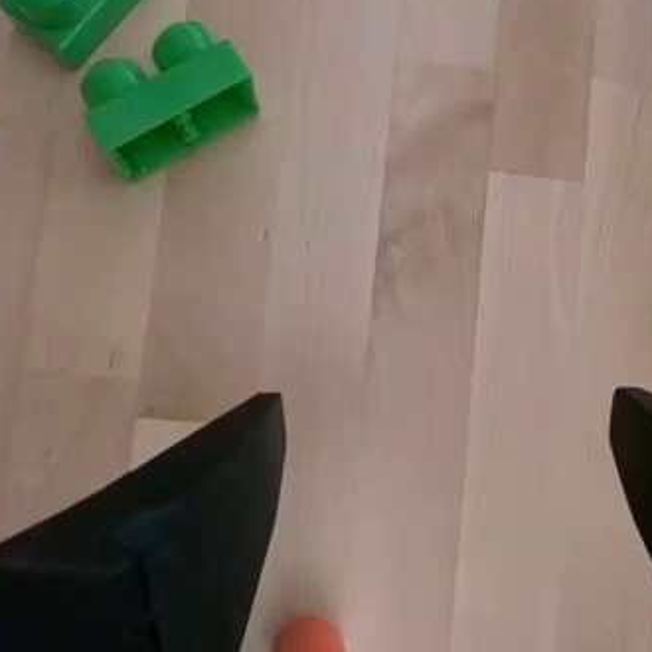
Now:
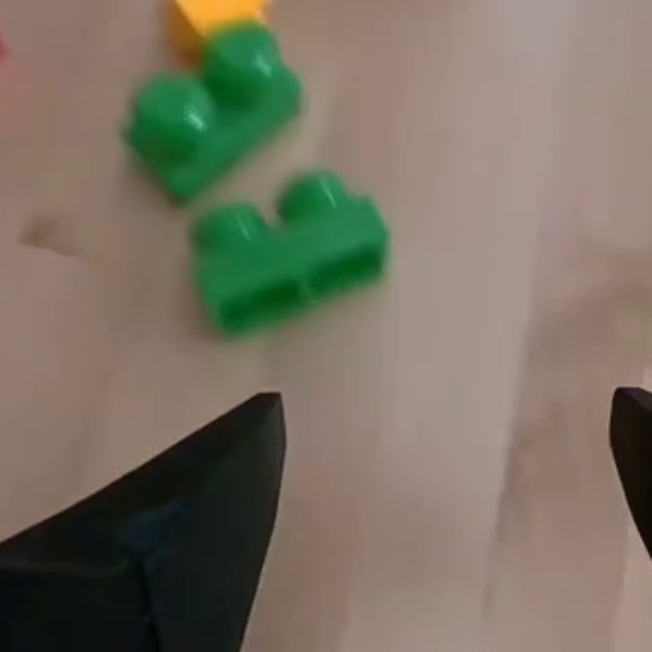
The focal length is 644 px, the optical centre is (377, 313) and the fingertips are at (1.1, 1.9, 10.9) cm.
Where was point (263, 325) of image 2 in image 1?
[158, 169]
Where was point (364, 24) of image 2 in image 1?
out of view
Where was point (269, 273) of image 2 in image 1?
[155, 119]
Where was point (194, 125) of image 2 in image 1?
out of view
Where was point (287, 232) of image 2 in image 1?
[164, 78]
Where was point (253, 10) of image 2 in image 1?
out of view
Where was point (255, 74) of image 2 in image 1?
out of view
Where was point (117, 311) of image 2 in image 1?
[31, 168]
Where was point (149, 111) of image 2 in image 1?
out of view
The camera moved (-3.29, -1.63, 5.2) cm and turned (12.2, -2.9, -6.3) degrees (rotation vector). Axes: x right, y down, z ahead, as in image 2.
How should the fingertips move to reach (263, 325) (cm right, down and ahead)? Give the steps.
Match in image 1: (158, 169)
Lens distortion: small
Corrected for the turn = (158, 169) rotated by (-12.2, 2.9, 6.3) degrees = (208, 289)
Shift in x = 208 - 263 = -55 px
Pixels from centre = 208 - 377 = -169 px
Depth = (focal length * move right - pixels from centre * move ahead) / shift = (644 * (-3.29) - (-169) * 5.2) / (-55) = (-2118.76 - (-878.8)) / (-55) = -1239.96 / (-55) = 22.5 cm
Right of the camera = (x - centre x) * depth / focal length = (263 - 377) * 22.5 / 644 = -4.0 cm
Down from the camera = (y - centre y) * depth / focal length = (325 - 313) * 22.5 / 644 = 0.4 cm
Offset = (right, down, depth) - fingertips = (-4.0, 0.4, 22.5) - (1.1, 1.9, 10.9) = (-5.1, -1.5, 11.6) cm
Between the fingers? no
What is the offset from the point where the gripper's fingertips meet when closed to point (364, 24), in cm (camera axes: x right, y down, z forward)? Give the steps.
Match in image 1: out of view, so can't triangulate
Estimated depth: about 27.5 cm
Right of the camera = (x - centre x) * depth / focal length = (364 - 377) * 27.5 / 644 = -0.6 cm
Down from the camera = (y - centre y) * depth / focal length = (24 - 313) * 27.5 / 644 = -12.3 cm
Offset = (right, down, depth) - fingertips = (-0.6, -12.3, 27.5) - (1.1, 1.9, 10.9) = (-1.7, -14.2, 16.6) cm
Between the fingers? no
